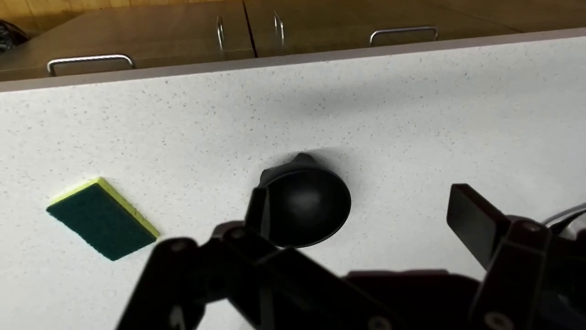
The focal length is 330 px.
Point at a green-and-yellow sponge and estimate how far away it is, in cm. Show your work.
Position in the image: (92, 210)
Edge pixels: (71, 191), (134, 251)
Span in pixels = sqrt((134 - 71)^2 + (251 - 191)^2) = 87 px
True span: about 10.9 cm
Depth = focal length * true span / span in pixels = 330 * 10.9 / 87 = 41.3 cm
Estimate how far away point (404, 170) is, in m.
0.465
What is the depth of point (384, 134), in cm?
42.7
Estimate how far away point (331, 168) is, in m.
0.444
